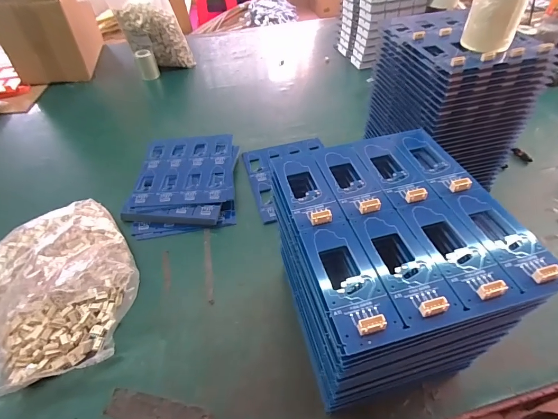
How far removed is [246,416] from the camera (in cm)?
36.1

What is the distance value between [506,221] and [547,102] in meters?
0.73

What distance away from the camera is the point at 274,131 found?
2.280 ft

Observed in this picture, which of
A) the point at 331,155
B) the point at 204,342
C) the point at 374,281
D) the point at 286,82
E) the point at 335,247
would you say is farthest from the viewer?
the point at 286,82

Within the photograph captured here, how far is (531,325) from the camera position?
389mm

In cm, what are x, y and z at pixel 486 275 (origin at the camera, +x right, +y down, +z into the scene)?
(13.9, 4.4, 21.4)

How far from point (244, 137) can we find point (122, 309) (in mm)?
404

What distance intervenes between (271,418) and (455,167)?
0.33 m

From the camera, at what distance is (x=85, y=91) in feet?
2.90

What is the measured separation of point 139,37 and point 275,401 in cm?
85.3

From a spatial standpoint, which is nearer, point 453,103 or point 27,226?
point 453,103

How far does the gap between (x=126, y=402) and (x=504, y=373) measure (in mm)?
424

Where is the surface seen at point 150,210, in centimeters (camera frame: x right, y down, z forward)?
(-20.7, 0.0, 53.0)

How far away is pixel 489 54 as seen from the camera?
0.39 metres

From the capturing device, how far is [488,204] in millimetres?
258

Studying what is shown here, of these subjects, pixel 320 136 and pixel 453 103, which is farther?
pixel 320 136

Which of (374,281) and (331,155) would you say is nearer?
(374,281)

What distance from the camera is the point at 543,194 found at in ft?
1.77

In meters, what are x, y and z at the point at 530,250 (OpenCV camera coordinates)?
(0.177, 0.029, 0.225)

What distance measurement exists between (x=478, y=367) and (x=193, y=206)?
1.454 ft

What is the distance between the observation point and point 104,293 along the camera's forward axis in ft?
1.47

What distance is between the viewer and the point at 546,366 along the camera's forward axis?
36.4cm

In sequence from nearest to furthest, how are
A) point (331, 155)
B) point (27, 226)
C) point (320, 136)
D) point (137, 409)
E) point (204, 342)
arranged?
point (331, 155) < point (137, 409) < point (204, 342) < point (27, 226) < point (320, 136)
